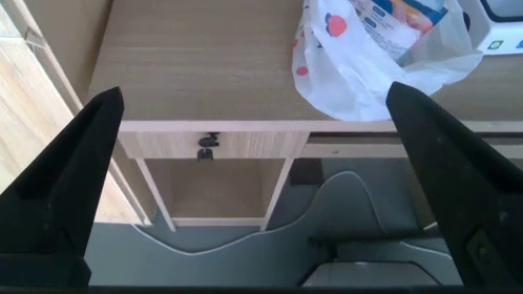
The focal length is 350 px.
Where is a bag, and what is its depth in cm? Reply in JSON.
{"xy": [346, 71], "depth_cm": 42.0}
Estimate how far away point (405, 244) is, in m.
1.075
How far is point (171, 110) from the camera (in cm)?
47.9
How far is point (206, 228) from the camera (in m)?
1.102
